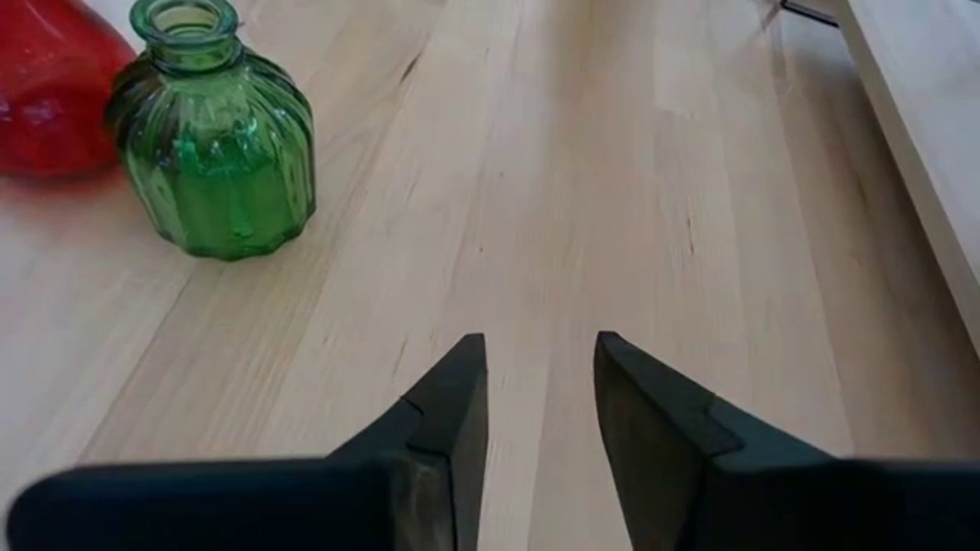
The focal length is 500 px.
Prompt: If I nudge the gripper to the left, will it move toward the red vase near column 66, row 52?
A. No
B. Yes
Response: B

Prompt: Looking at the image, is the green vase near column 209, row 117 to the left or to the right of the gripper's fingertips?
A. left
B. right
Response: A

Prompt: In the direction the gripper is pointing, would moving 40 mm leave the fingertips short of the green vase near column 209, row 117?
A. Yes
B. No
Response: A

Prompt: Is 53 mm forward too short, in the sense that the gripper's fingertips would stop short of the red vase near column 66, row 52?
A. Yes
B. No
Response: A

